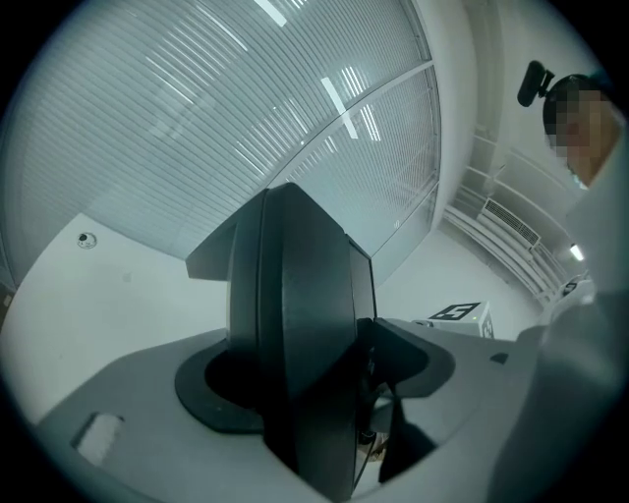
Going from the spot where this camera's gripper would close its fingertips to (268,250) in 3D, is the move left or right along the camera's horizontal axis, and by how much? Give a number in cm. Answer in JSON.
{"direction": "left", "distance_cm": 3.7}

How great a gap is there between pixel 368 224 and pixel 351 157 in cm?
49.4

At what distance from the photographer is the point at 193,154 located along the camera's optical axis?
1.046ft

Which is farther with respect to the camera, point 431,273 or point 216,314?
point 431,273

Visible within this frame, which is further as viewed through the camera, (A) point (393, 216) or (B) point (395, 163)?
(A) point (393, 216)

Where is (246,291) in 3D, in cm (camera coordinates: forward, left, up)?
(8.7, 4.4, -2.6)

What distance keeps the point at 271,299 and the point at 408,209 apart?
144.8cm

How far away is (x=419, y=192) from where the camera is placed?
1.115m

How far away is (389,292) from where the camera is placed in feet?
6.649

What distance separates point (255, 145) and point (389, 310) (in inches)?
91.66

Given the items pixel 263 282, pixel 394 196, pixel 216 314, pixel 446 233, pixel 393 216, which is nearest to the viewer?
pixel 263 282

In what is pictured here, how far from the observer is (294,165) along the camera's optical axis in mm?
474

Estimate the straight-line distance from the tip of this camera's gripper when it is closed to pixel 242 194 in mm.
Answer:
529

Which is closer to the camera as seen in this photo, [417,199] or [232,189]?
[232,189]

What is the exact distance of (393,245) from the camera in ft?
4.754

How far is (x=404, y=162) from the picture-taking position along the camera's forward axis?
80.2 cm

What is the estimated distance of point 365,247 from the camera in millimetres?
1149

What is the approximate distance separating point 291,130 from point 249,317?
0.576 metres

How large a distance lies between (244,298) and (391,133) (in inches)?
37.79

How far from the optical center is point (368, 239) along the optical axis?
110.7 centimetres

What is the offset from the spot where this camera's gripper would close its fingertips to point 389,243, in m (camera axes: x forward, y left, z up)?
(1.256, -0.720, 0.127)

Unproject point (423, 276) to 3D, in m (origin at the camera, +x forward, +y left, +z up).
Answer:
(1.928, -1.614, -0.390)

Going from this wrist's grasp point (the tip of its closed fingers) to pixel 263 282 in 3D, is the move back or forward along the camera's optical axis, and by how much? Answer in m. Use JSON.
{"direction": "back", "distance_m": 0.026}

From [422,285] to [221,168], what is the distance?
2524 millimetres

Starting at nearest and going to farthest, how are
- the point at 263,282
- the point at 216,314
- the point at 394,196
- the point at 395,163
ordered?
the point at 263,282 → the point at 216,314 → the point at 395,163 → the point at 394,196

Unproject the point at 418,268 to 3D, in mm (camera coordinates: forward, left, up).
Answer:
(1990, -1563, -276)

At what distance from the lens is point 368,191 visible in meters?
0.797
